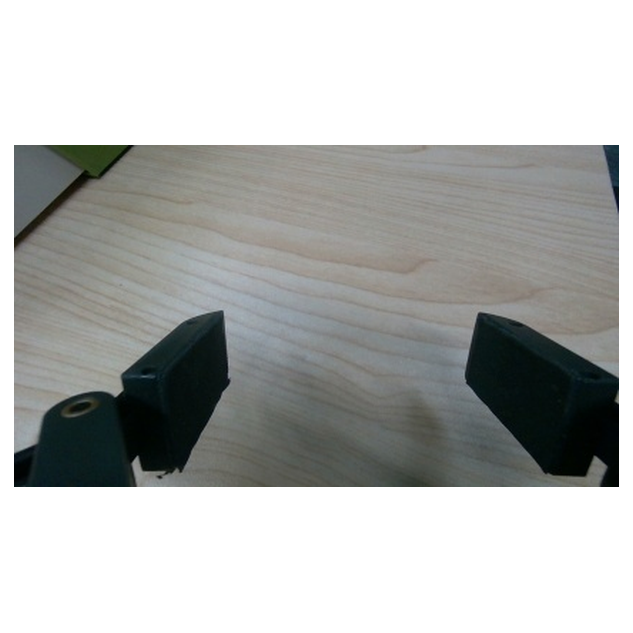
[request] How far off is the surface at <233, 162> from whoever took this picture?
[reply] 0.195 m
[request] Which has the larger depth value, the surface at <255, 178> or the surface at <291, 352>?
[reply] the surface at <255, 178>
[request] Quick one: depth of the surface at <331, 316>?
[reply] 0.136 m
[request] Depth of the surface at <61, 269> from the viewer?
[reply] 0.152 m
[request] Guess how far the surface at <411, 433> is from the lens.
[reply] 0.111 m
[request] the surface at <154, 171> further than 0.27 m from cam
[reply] no
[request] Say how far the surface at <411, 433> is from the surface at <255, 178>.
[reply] 0.163 m
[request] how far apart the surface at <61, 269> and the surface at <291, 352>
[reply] 0.124 m
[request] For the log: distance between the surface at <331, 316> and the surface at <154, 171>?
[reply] 0.152 m
